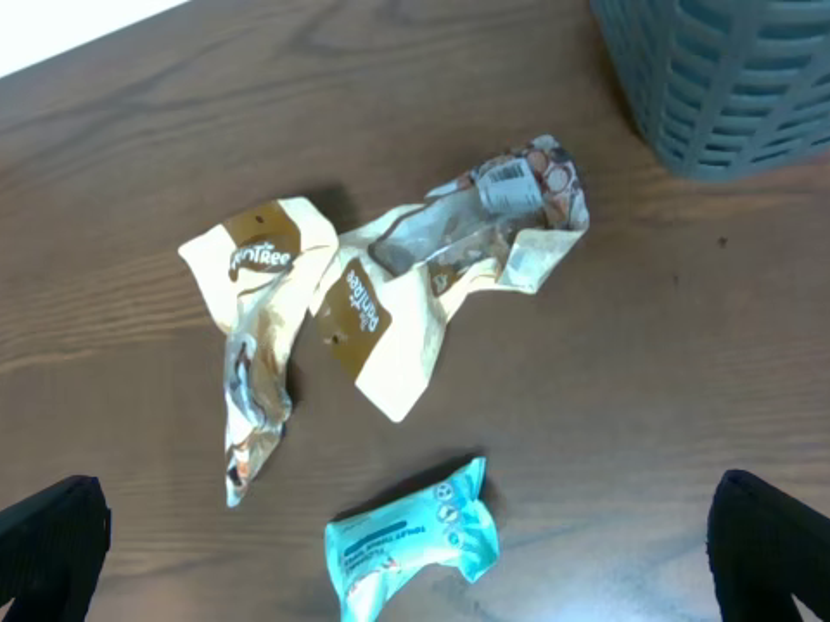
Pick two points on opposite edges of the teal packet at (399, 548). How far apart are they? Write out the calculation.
True span ≈ 11.2 cm
Opposite edges: (330, 575), (490, 514)
Span in pixels = √((490 - 330)² + (575 - 514)²) = 171 px
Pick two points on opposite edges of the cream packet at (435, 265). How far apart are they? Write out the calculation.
True span ≈ 22.2 cm
Opposite edges: (338, 359), (561, 147)
Span in pixels = √((561 - 338)² + (359 - 147)²) = 308 px
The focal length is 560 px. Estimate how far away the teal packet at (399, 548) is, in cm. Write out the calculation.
Distance from the camera = focal length · true span / span in pixels = 560 · 11.2 / 171 = 36.7 cm
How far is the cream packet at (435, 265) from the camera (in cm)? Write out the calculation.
Distance from the camera = focal length · true span / span in pixels = 560 · 22.2 / 308 = 40.4 cm
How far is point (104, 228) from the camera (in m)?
0.542
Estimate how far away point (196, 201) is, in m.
0.513
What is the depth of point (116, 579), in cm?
45.2
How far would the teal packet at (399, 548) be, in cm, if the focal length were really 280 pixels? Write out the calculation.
Distance from the camera = focal length · true span / span in pixels = 280 · 11.2 / 171 = 18.3 cm
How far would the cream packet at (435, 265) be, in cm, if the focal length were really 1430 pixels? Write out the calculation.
Distance from the camera = focal length · true span / span in pixels = 1430 · 22.2 / 308 = 103.1 cm
